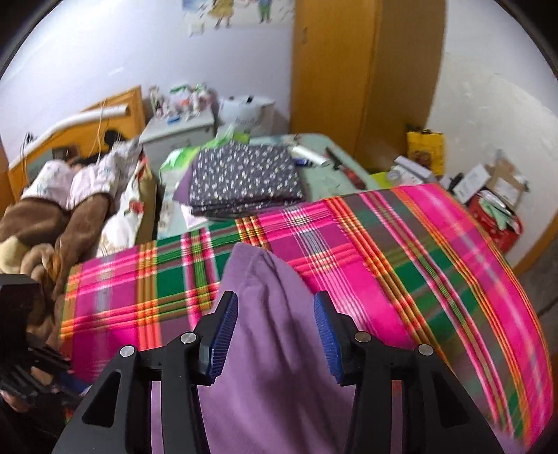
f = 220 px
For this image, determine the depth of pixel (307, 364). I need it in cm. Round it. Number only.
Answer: 15
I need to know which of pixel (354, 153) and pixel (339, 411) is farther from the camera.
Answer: pixel (354, 153)
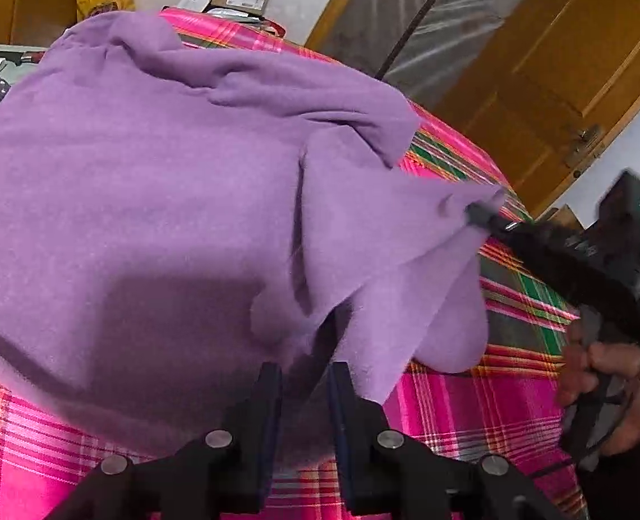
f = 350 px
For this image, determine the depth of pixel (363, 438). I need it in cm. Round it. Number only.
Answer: 8
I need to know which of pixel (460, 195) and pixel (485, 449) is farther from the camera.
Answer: pixel (460, 195)
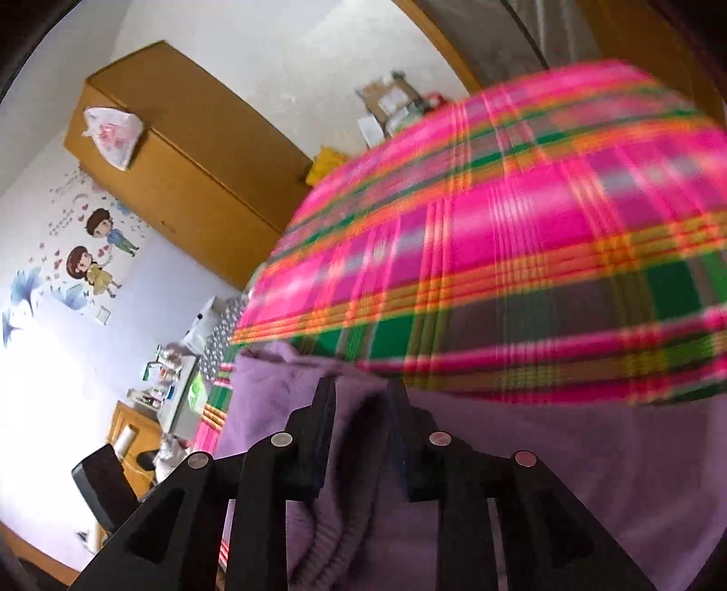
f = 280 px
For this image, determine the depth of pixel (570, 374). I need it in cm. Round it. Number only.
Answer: 11
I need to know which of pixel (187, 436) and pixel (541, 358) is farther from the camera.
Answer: pixel (187, 436)
